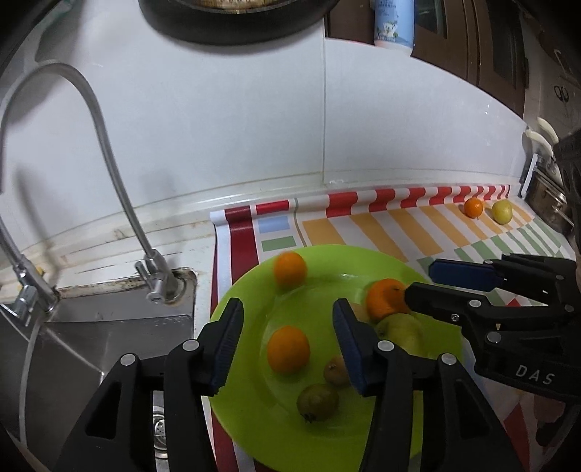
### Is the surface at (x=222, y=230) located more distant from the camera compared to the surface at (x=338, y=287)? Write 1 for yes and 0 for no.
1

### Is the surface at (x=165, y=367) located more distant from the camera compared to the bright green plate near (x=247, y=290)? Write 1 for yes and 0 for no.
0

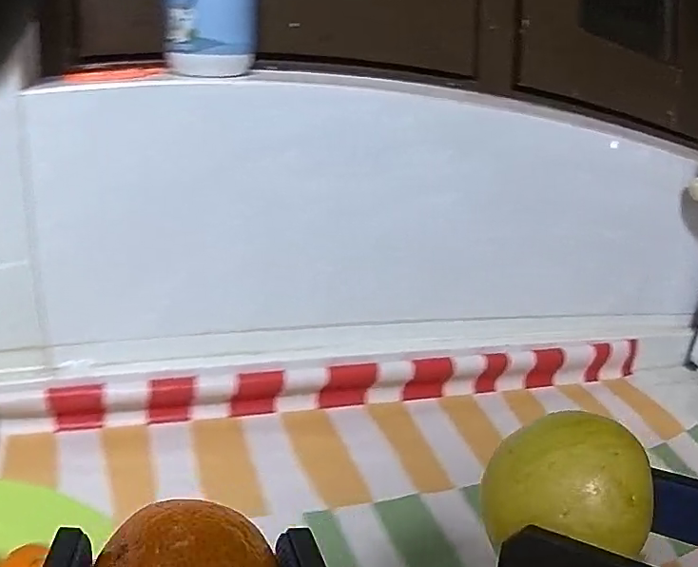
### Is the surface at (x=564, y=480) located more distant from the camera compared to the pale grey-white tiled wall near (x=284, y=244)? Write 1 for yes and 0 for no.
0

### Is the surface at (x=403, y=559) located more distant from the camera compared to the surface at (x=491, y=240)? Write 1 for yes and 0 for no.
0

